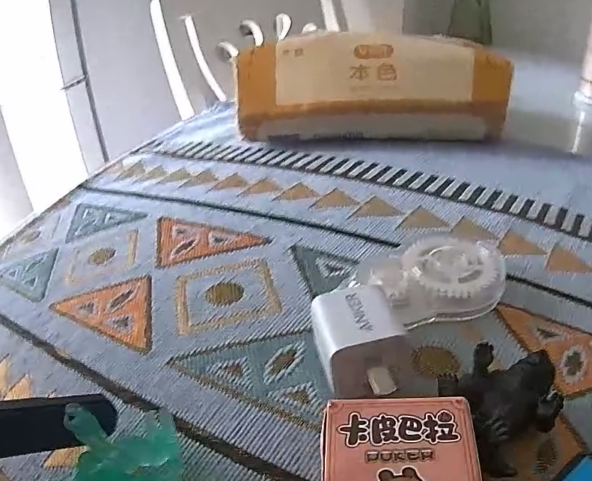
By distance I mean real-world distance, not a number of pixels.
(1) Measure how far point 388,342 and point 266,48 are from each other. Tell me briefly.
Solution: Point 388,342 and point 266,48 sit about 25.8 cm from each other.
(2) How much is the distance from point 510,50 to point 444,325? Use a full sentence.
Solution: The real-world distance between point 510,50 and point 444,325 is approximately 78.2 cm.
(3) In this image, which is closer: point 444,325 or point 266,48? Use a full sentence.
Solution: Checking point 444,325 against point 266,48, the one with less depth is point 444,325.
